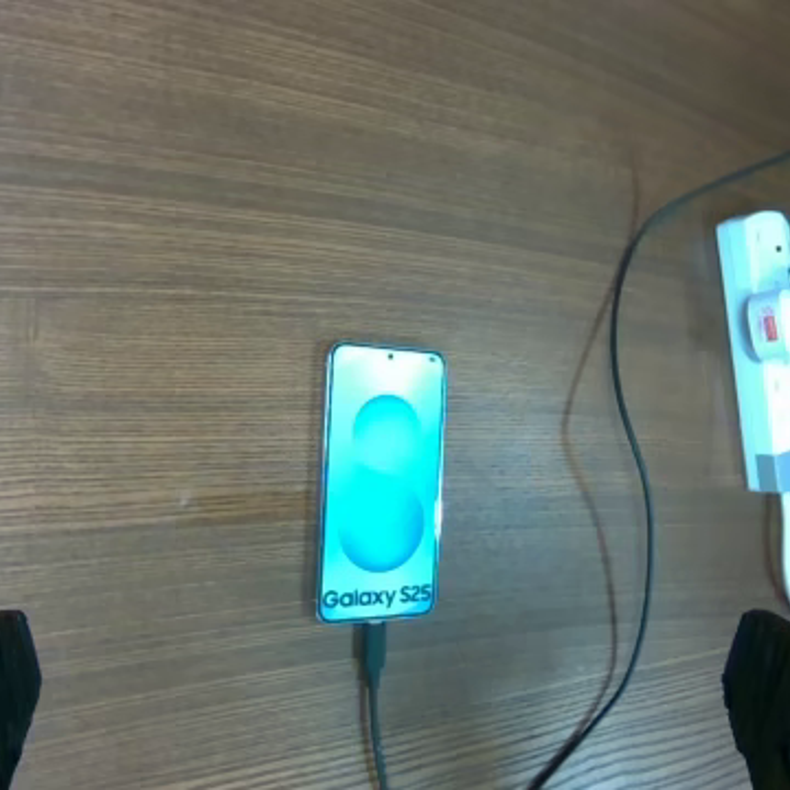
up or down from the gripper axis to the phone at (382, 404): down
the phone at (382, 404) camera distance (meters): 0.382
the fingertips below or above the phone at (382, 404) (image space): below
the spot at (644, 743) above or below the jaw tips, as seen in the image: below
